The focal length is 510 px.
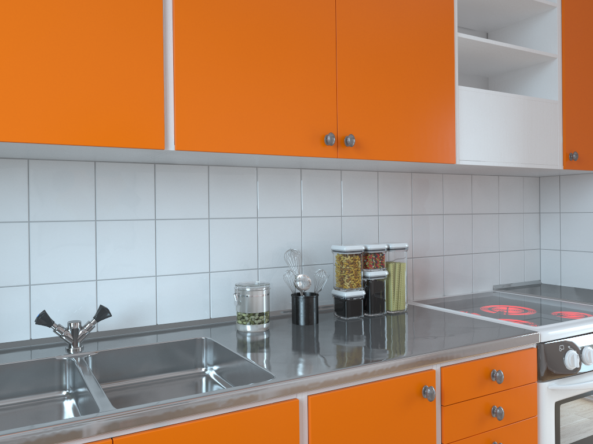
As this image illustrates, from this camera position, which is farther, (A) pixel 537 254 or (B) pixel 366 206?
(A) pixel 537 254

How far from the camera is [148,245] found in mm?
1676

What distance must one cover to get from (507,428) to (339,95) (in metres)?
1.12

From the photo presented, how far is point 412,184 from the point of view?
7.32ft

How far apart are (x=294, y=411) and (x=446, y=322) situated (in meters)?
0.78

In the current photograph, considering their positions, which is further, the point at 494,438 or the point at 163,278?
the point at 163,278

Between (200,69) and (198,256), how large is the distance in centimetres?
66

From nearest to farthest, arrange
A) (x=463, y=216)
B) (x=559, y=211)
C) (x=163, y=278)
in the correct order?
(x=163, y=278)
(x=463, y=216)
(x=559, y=211)

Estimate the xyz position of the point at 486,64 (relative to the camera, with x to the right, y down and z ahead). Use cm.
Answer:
(89, -66, 224)

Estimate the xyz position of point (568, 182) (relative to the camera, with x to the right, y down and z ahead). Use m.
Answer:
(1.40, -0.16, 2.51)

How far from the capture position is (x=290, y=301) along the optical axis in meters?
1.93

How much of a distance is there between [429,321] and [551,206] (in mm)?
1263

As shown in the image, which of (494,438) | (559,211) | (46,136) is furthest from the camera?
(559,211)

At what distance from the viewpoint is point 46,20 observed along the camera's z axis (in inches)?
47.4

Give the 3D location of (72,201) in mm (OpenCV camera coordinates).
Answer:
(-636, -45, 1565)

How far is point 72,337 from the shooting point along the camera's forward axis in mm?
1441

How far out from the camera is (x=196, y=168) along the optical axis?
1.76 metres

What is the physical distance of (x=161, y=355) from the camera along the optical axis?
60.0 inches

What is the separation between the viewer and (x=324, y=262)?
201 cm

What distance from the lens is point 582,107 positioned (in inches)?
87.6

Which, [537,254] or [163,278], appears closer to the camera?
[163,278]

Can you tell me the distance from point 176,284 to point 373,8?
44.0 inches

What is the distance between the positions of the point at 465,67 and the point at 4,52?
6.10ft
